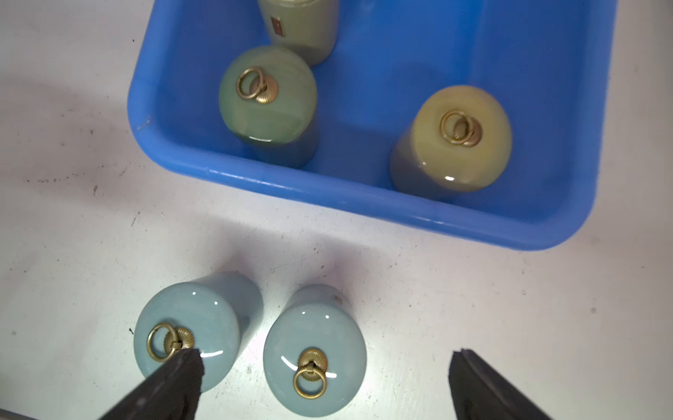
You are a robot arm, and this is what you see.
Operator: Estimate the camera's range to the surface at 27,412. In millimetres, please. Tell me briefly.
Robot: From where the picture was taken, the surface at 27,412 is about 262 millimetres away.
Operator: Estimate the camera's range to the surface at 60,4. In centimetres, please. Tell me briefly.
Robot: From the lens, the surface at 60,4 is about 30.6 centimetres away.
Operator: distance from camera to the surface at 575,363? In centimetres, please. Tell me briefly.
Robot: The surface at 575,363 has a depth from the camera of 28.1 centimetres.
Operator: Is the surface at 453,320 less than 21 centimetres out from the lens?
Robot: no
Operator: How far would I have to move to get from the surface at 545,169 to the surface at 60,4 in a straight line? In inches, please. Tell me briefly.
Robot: Taking depth into account, the surface at 545,169 and the surface at 60,4 are 20.9 inches apart.
